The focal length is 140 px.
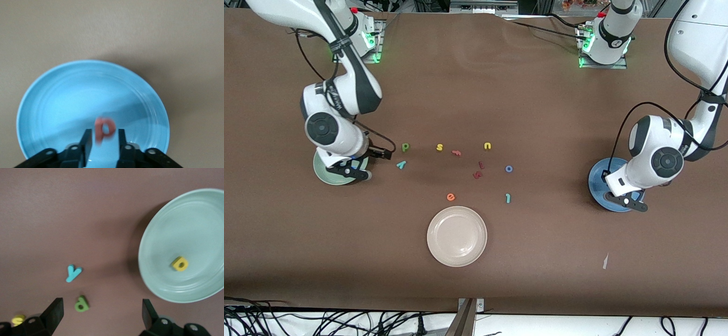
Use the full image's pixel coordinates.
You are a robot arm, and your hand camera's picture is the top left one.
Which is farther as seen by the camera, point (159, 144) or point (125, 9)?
point (159, 144)

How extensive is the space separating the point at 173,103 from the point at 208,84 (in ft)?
0.171

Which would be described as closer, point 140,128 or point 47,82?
point 47,82

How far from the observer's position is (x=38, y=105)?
17.8 centimetres

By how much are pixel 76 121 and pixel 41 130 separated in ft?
0.165

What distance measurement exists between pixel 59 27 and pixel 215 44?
0.654 ft

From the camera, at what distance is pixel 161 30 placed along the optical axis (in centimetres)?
16.9

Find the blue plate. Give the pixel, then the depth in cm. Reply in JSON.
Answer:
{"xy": [53, 98], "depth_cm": 18.2}

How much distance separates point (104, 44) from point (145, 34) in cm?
5.3

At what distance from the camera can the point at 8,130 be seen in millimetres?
209

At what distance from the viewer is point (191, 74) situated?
181 millimetres

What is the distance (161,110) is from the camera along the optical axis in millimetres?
172

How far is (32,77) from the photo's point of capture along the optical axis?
188mm

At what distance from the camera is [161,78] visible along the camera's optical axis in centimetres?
18.4

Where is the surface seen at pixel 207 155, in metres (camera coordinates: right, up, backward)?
(0.146, -0.109, -0.209)

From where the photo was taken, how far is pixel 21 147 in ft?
0.573

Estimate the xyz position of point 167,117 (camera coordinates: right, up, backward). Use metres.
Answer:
(0.069, -0.040, -0.171)
